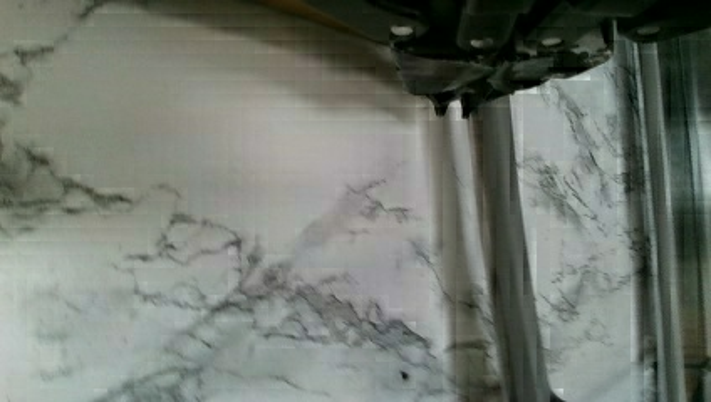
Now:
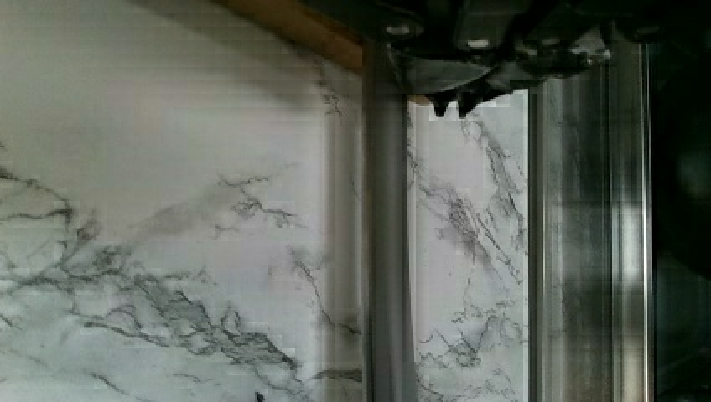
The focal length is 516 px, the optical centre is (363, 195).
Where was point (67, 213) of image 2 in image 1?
[238, 243]
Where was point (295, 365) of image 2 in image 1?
[429, 343]
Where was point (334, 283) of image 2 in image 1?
[450, 265]
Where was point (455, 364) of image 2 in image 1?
[558, 320]
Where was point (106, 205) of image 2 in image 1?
[265, 230]
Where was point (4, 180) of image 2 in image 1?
[185, 223]
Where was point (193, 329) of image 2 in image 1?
[346, 324]
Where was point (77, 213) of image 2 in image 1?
[245, 241]
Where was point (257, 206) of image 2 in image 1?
[380, 207]
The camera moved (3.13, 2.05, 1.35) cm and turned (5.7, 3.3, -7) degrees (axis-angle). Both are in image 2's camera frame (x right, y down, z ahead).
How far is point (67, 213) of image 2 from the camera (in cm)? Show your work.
Same point in image 1: (238, 243)
Lens distortion: small
Corrected for the turn = (238, 243) rotated by (-5.7, -3.3, 7) degrees = (196, 279)
Disparity in x = 196 − 67 = 129 px
Pixels from centre = 196 − 363 = -167 px
Depth = (focal length × move right − pixels from centre × move ahead) ÷ disparity = (516 × 3.13 − (-167) × 1.35) ÷ 129 = (1615.08 − (-225.45)) ÷ 129 = 1840.53 ÷ 129 = 14.3 cm
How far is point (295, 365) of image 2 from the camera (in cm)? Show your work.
Same point in image 1: (429, 343)
Lens distortion: small
Corrected for the turn = (429, 343) rotated by (-5.7, -3.3, 7) degrees = (379, 405)
Disparity in x = 379 − 295 = 84 px
Pixels from centre = 379 − 363 = 16 px
Depth = (focal length × move right − pixels from centre × move ahead) ÷ disparity = (516 × 3.13 − 16 × 1.35) ÷ 84 = (1615.08 − 21.6) ÷ 84 = 1593.48 ÷ 84 = 19.0 cm
